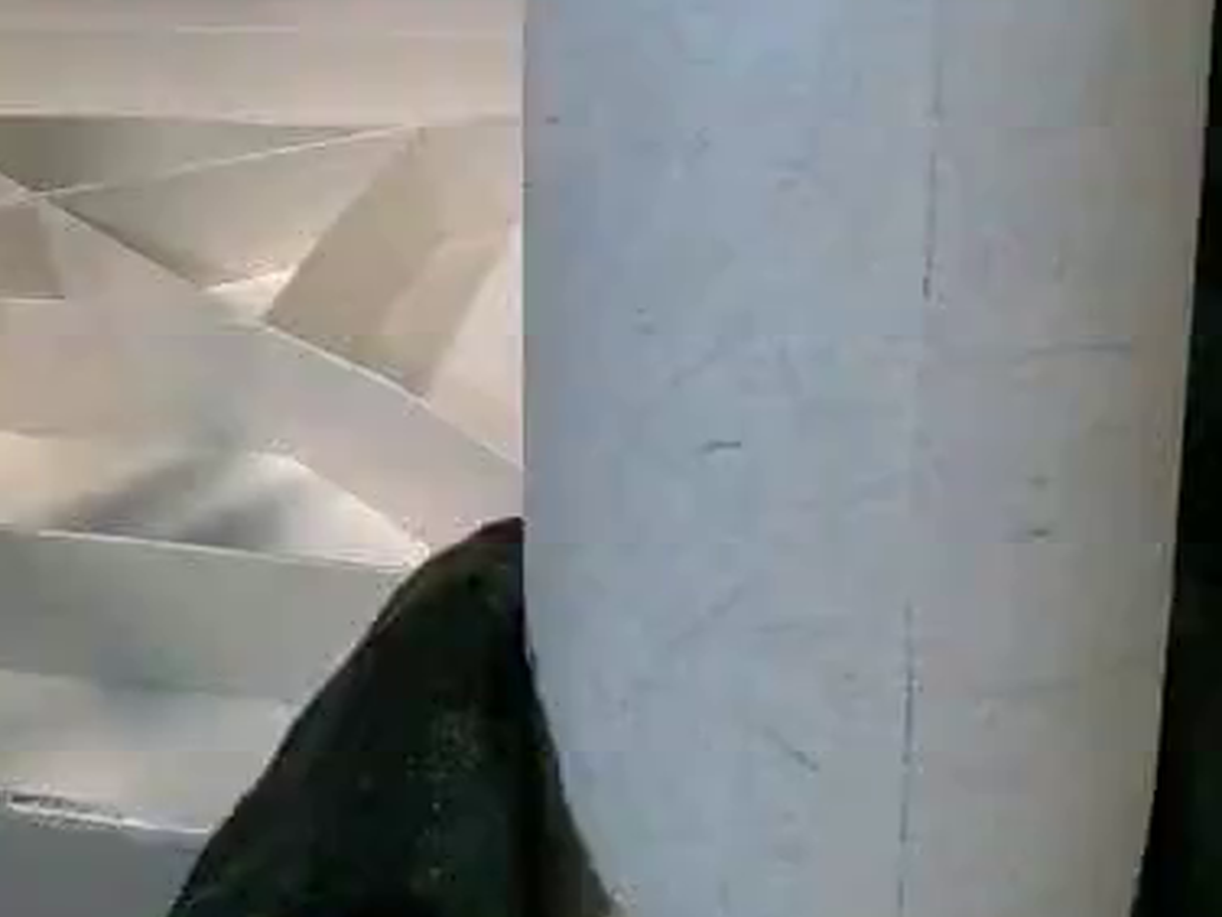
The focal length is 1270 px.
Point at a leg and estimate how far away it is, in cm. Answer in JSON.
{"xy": [862, 408], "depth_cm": 6.3}
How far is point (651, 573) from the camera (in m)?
0.068
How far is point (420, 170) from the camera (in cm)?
31.7
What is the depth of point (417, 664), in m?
0.074
